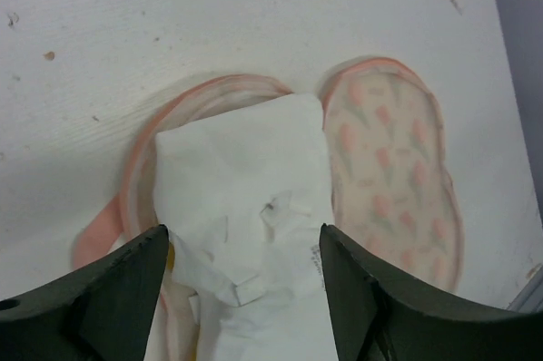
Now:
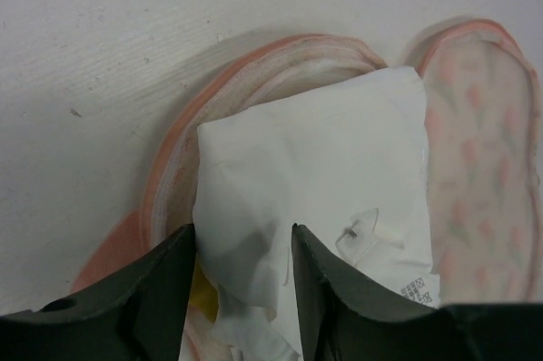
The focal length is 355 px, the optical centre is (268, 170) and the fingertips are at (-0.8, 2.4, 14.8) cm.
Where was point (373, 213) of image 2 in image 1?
[287, 193]
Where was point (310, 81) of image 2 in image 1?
[234, 104]
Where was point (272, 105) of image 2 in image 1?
[204, 121]
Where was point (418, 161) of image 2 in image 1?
[317, 157]
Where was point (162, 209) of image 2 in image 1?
[134, 188]
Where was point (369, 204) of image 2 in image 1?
[282, 186]
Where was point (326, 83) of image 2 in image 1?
[243, 106]
